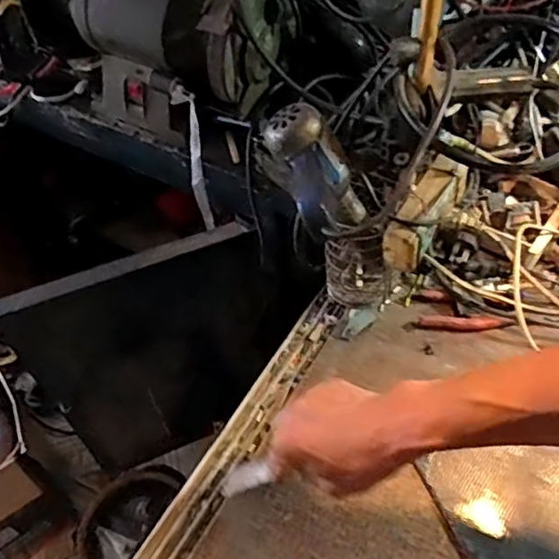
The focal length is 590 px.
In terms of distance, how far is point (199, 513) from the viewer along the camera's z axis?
0.556 metres

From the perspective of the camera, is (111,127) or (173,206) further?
(173,206)

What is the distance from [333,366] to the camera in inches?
25.34

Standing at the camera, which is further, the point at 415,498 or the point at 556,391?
the point at 415,498

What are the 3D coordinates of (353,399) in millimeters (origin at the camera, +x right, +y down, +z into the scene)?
(57, 93, 454)

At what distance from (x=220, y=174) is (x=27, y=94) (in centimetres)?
36.5

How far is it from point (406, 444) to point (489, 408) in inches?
2.36

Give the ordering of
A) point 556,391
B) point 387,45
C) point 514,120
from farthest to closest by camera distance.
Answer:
point 387,45, point 514,120, point 556,391

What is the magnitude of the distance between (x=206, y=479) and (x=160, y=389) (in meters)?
0.523

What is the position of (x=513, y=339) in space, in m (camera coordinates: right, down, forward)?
(0.260, 0.066, 0.656)

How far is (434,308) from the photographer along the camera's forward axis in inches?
26.61

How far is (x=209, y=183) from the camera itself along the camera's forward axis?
84.3 centimetres

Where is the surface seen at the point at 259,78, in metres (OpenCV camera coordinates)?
(-0.025, -0.254, 0.752)

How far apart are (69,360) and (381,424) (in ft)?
2.356

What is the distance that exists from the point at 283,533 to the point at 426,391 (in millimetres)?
207

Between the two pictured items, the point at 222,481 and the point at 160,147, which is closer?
the point at 222,481

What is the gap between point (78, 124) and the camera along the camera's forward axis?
36.42 inches

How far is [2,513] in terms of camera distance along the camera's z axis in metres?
1.065

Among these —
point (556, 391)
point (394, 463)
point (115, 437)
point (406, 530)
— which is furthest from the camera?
point (115, 437)

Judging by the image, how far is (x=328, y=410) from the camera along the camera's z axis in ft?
1.477

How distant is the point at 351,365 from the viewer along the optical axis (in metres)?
0.642

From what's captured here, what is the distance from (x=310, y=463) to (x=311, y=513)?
128 mm

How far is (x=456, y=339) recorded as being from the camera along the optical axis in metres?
0.656
